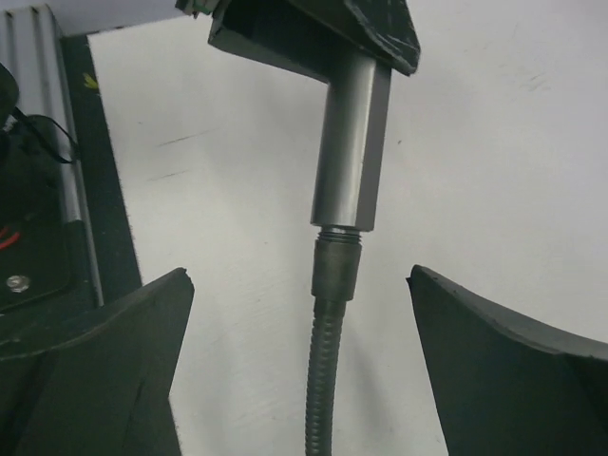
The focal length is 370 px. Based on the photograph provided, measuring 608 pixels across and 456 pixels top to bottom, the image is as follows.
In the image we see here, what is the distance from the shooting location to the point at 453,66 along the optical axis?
0.44 metres

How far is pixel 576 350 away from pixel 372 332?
223 millimetres

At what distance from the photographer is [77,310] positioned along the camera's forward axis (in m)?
0.28

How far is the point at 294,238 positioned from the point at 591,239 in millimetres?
268

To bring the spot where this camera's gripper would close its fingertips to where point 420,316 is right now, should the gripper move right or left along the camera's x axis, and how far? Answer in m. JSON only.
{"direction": "right", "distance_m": 0.045}

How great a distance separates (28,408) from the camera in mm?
62

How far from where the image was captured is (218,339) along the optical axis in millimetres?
275

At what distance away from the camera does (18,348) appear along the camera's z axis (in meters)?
0.07

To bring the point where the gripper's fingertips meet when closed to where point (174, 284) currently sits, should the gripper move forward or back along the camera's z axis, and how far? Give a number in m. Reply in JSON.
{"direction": "back", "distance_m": 0.019}

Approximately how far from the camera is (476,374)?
3.61 inches

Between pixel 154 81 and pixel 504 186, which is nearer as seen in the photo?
pixel 504 186

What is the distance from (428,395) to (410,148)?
9.04 inches

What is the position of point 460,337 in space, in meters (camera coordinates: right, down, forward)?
(0.043, 0.031, 0.101)

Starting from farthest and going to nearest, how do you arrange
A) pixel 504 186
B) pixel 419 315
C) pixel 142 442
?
pixel 504 186, pixel 419 315, pixel 142 442

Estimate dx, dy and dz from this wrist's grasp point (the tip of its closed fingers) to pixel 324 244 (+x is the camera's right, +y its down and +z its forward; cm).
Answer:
(1.1, -0.9, 1.8)

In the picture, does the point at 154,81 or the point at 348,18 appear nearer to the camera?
the point at 348,18

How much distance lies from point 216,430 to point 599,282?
1.084 ft

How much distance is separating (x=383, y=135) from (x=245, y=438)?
21.3cm

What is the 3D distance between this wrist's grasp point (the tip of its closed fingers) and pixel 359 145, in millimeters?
60

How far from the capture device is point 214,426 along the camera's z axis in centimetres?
24.8

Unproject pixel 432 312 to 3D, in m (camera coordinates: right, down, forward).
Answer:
(0.043, 0.029, 0.123)

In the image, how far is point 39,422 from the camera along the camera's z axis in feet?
0.21

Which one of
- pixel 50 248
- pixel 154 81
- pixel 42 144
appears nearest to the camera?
pixel 50 248

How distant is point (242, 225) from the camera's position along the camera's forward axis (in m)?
0.32

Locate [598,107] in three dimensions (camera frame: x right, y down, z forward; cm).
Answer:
(33.3, -13.2, 41.4)

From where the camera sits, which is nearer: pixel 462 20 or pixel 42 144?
pixel 42 144

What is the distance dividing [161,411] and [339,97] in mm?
140
